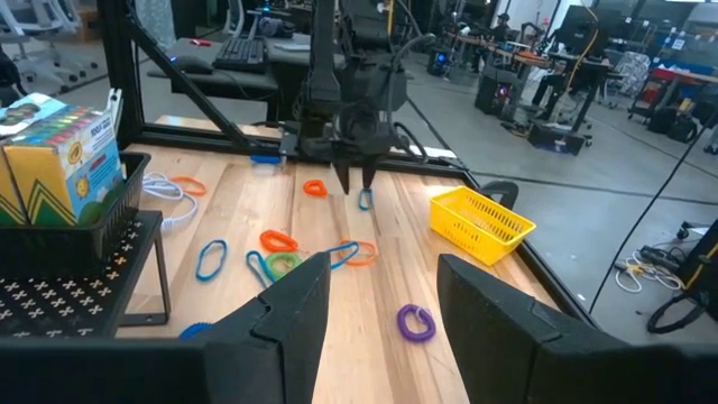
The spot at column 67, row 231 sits twenty-two centimetres from the camera.
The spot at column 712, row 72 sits four hundred fifty-nine centimetres from the camera.
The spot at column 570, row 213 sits two hundred seventy-four centimetres from the camera.
